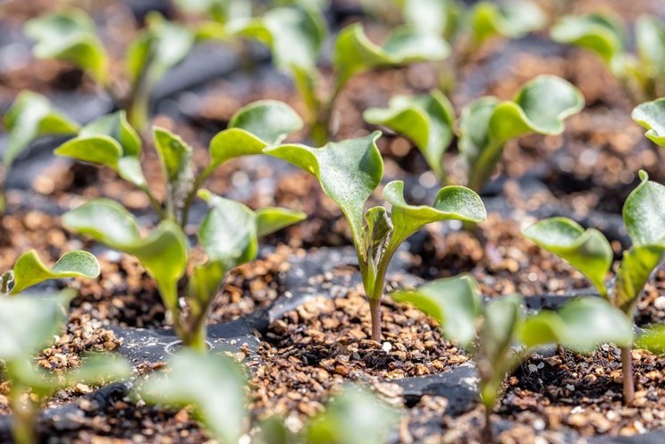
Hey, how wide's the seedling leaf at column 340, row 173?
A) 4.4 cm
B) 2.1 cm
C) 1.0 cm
B) 2.1 cm
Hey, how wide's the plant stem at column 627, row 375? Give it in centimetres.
0.2 cm
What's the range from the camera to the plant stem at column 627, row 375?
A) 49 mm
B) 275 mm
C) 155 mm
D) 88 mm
B) 275 mm
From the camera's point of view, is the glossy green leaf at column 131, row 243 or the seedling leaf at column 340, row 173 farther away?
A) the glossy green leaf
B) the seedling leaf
B) the seedling leaf
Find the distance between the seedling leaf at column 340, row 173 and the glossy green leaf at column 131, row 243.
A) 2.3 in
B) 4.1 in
A) 2.3 in
